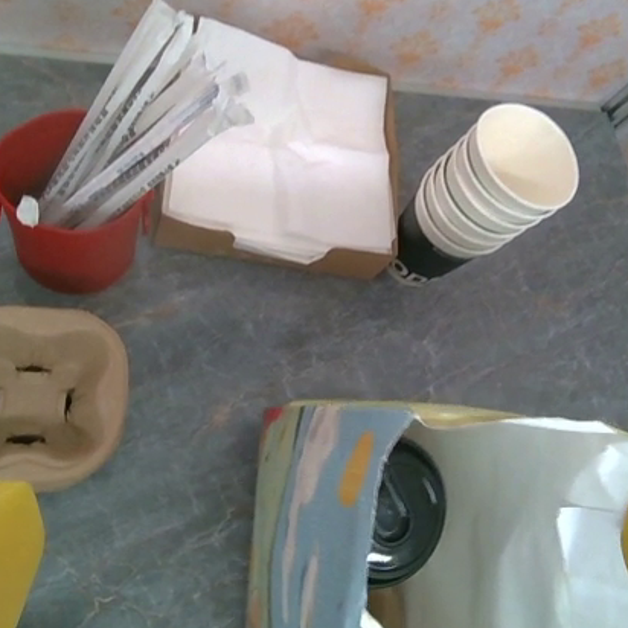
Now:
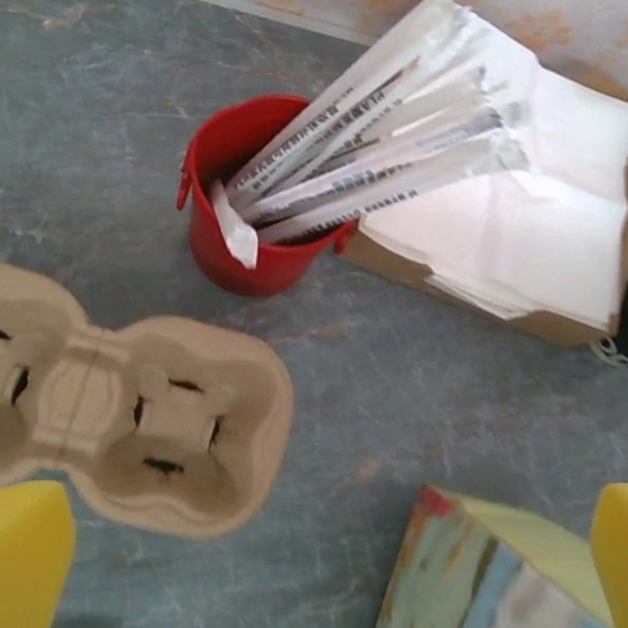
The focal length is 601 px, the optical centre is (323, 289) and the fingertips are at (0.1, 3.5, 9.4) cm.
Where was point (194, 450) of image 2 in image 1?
[51, 422]
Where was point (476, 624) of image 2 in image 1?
[295, 471]
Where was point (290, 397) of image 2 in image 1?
[124, 355]
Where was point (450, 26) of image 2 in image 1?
[172, 27]
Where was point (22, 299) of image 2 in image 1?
out of view
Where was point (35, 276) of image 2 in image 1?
out of view
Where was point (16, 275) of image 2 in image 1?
out of view
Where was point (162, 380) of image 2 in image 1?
[9, 369]
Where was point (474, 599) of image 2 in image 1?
[294, 452]
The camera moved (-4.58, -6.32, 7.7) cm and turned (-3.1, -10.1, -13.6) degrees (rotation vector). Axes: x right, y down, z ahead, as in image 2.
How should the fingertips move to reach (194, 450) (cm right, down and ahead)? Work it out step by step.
Match in image 1: (51, 422)
Lens distortion: small
Without the rotation = (51, 422) rotated by (3.1, 10.1, 13.6) degrees = (153, 331)
Shift in y = 331 − 450 = -119 px
Pixels from centre = 331 − 289 = 42 px
Depth = (focal length × move down − pixels from centre × move ahead) / shift = (601 × (-6.32) − 42 × 7.7) / (-119) = (-3798.32 − 323.4) / (-119) = -4121.72 / (-119) = 34.6 cm
Right of the camera = (x − centre x) × depth / focal length = (194 − 323) × 34.6 / 601 = -7.4 cm
Down from the camera = (y − centre y) × depth / focal length = (450 − 289) × 34.6 / 601 = 9.3 cm
Offset = (right, down, depth) − fingertips = (-7.4, 9.3, 34.6) − (0.1, 3.5, 9.4) = (-7.5, 5.8, 25.2) cm
Between the fingers? no
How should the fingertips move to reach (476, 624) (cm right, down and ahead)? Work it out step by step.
Match in image 1: (295, 471)
Lens distortion: small
Without the rotation = (295, 471) rotated by (3.1, 10.1, 13.6) degrees = (362, 437)
Shift in y = 437 − 624 = -187 px
Pixels from centre = 437 − 289 = 148 px
Depth = (focal length × move down − pixels from centre × move ahead) / shift = (601 × (-6.32) − 148 × 7.7) / (-187) = (-3798.32 − 1139.6) / (-187) = -4937.92 / (-187) = 26.4 cm
Right of the camera ≈ 6.8 cm
Down from the camera ≈ 14.9 cm
Offset = (right, down, depth) − fingertips = (6.8, 14.9, 26.4) − (0.1, 3.5, 9.4) = (6.7, 11.4, 17.0) cm
Between the fingers? no
